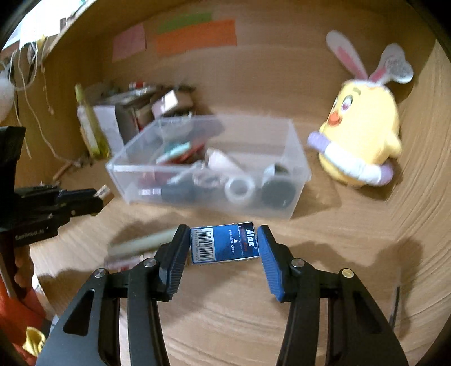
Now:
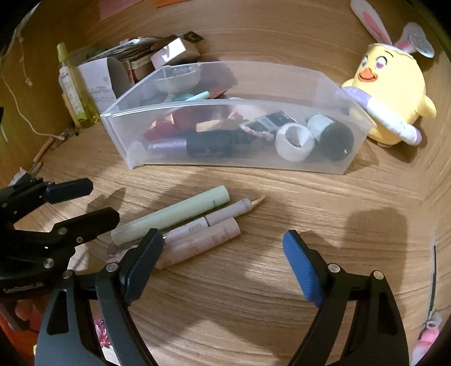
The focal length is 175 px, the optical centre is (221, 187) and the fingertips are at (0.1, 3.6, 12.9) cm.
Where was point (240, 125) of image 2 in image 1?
[195, 181]
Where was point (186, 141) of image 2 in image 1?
[161, 191]
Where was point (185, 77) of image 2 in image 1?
[177, 129]
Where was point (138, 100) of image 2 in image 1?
[142, 144]
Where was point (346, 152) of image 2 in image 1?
[286, 202]
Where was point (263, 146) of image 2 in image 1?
[220, 194]
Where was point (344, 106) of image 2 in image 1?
[297, 157]
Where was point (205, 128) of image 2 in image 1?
[174, 181]
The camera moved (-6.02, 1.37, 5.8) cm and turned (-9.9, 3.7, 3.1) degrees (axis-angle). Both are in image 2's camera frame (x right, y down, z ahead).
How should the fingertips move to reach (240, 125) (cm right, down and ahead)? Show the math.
Same point in image 1: (195, 181)
Lens distortion: small
Corrected for the turn = (195, 181) rotated by (9.9, -3.7, -3.1) degrees = (182, 152)
Disparity in x = 182 − 240 = -58 px
Pixels from centre = 182 − 221 = -39 px
Depth = (focal length × move right − pixels from centre × move ahead) / disparity = (175 × (-6.02) − (-39) × 5.8) / (-58) = (-1053.5 − (-226.2)) / (-58) = -827.3 / (-58) = 14.3 cm
Right of the camera ≈ 1.6 cm
Down from the camera ≈ -5.2 cm
From the fingertips = (right, down, depth) − fingertips = (1.6, -5.2, 14.3) − (0.1, 3.6, 12.9) = (1.5, -8.8, 1.4) cm
Between the fingers? no
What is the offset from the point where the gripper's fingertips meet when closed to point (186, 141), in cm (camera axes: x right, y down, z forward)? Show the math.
Same point in image 1: (161, 191)
Lens distortion: small
Corrected for the turn = (161, 191) rotated by (9.9, -3.7, -3.1) degrees = (147, 164)
Disparity in x = 147 − 186 = -39 px
Pixels from centre = 147 − 221 = -74 px
Depth = (focal length × move right − pixels from centre × move ahead) / disparity = (175 × (-6.02) − (-74) × 5.8) / (-39) = (-1053.5 − (-429.2)) / (-39) = -624.3 / (-39) = 16.0 cm
Right of the camera ≈ -3.3 cm
Down from the camera ≈ -4.4 cm
From the fingertips = (right, down, depth) − fingertips = (-3.3, -4.4, 16.0) − (0.1, 3.6, 12.9) = (-3.4, -8.0, 3.1) cm
Between the fingers? no
